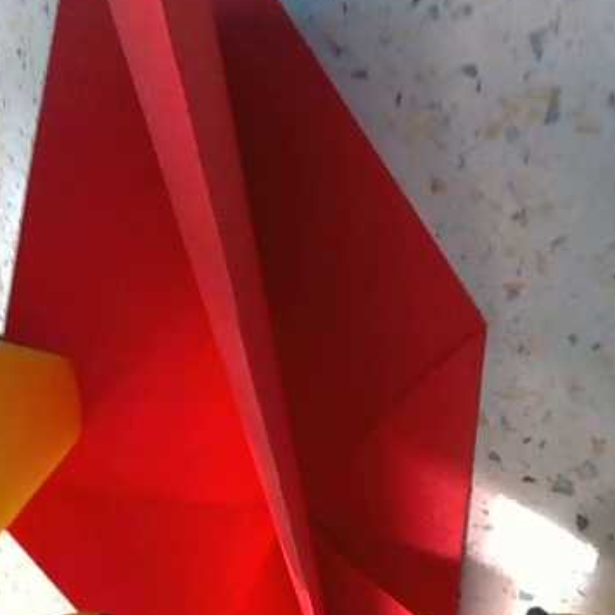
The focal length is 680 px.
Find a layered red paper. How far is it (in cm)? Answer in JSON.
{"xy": [158, 237], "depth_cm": 12.2}
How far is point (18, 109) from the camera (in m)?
0.196
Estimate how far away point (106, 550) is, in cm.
12.9
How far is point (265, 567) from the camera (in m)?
0.131
